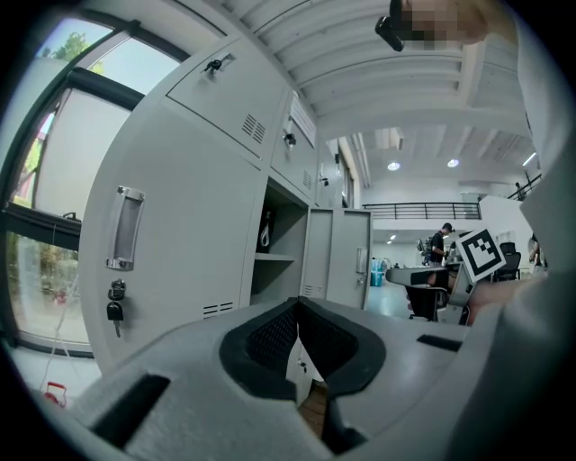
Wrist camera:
The camera depth at point (206,239) is 22 cm.
Point (216,273) has a depth from the camera of 23 cm.
The camera sees point (362,140) at a depth of 390 cm.
The segment joining point (206,239) and point (295,248) has a length of 39 cm.
The z-distance from the camera to point (295,248) is 57 cm.
